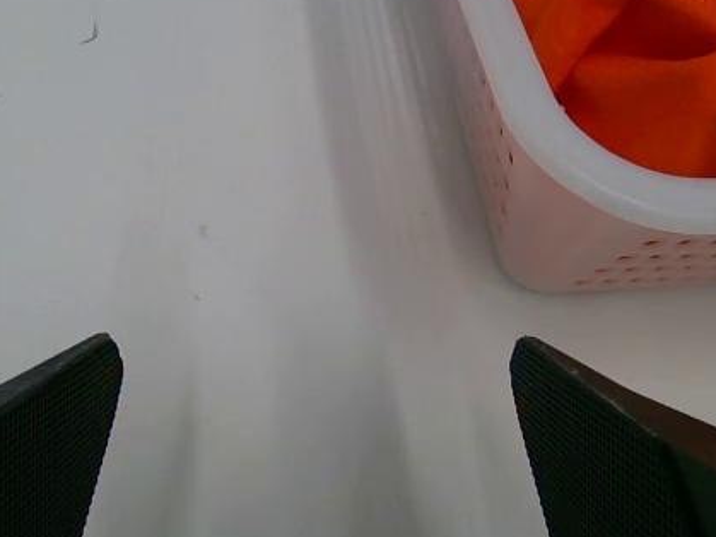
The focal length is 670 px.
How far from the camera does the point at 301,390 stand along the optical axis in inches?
8.59

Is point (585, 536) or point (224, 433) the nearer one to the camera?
point (585, 536)

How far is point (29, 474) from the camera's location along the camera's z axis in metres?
0.104

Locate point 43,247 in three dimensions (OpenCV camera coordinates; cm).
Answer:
(-11.3, -0.8, 23.5)

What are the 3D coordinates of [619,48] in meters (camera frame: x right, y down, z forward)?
(0.065, -0.055, 0.170)

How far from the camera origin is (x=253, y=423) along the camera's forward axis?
211 millimetres

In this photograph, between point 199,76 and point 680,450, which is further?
point 199,76

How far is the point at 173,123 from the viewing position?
0.891 feet

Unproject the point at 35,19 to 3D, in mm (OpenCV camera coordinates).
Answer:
(-147, -113, 295)

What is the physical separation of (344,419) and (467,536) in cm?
5.1

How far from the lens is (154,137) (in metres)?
0.267

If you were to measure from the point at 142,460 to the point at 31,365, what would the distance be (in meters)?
0.050

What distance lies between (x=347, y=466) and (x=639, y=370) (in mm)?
108

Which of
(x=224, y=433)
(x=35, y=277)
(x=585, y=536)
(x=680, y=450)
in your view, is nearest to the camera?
(x=680, y=450)

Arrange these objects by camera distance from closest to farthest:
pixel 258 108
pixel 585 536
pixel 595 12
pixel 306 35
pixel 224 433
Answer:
pixel 585 536, pixel 595 12, pixel 224 433, pixel 258 108, pixel 306 35

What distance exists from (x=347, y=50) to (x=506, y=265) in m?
0.130

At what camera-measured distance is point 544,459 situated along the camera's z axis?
0.135 metres

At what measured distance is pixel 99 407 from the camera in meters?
0.137

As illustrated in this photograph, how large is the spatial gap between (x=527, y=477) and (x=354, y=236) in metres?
0.103

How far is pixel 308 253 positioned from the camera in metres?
0.246

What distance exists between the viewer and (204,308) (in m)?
0.229

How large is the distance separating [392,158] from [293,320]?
0.084m

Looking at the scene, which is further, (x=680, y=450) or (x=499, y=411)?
(x=499, y=411)
